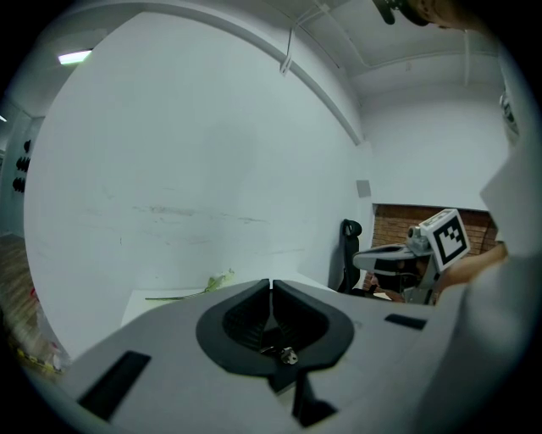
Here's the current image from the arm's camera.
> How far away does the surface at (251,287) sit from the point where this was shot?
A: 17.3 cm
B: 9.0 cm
B: 9.0 cm
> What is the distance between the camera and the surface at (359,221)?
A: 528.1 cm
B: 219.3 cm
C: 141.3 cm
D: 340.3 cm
C: 141.3 cm
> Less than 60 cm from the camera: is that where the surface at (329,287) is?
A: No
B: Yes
A: No
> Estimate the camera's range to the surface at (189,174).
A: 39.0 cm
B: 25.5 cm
A: 39.0 cm
